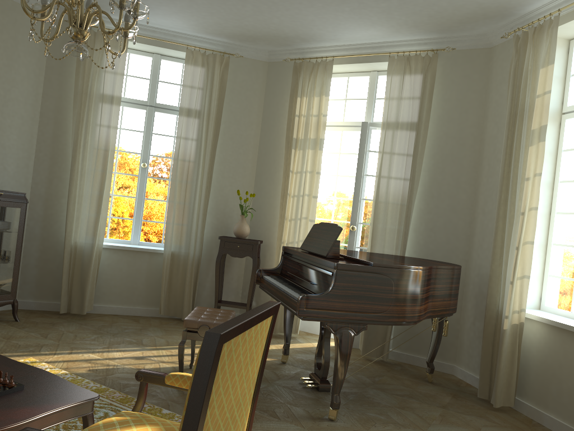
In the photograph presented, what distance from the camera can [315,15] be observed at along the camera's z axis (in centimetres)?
526

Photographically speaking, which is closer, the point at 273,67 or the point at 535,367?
the point at 535,367

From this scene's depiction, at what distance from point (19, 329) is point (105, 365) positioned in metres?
1.42

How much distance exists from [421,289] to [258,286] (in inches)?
119

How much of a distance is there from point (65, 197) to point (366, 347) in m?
3.98

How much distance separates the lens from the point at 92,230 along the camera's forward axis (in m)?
5.88

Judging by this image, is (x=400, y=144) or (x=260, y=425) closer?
(x=260, y=425)

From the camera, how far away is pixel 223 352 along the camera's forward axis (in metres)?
1.47

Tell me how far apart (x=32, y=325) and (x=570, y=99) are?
5.81 m

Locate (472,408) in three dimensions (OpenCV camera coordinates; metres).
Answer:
(1.59, 1.65, 4.26)

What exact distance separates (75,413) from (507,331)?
3.43 meters

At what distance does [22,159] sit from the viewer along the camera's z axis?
228 inches

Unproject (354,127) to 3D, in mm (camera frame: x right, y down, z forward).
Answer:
(859, -1116, 6322)

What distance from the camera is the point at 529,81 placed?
4466mm

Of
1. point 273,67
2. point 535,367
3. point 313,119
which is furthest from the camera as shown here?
point 273,67

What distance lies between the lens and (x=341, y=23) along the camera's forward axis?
5.40m

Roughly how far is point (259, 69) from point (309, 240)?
3.07 meters

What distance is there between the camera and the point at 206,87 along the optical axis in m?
6.27

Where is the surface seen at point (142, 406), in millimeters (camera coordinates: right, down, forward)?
(-625, 824, 2153)

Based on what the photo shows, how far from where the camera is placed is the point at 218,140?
6.51 metres

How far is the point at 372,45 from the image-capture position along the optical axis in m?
5.87

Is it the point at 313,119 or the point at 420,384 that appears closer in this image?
the point at 420,384

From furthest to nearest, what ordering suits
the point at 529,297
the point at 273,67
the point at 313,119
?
the point at 273,67 > the point at 313,119 > the point at 529,297
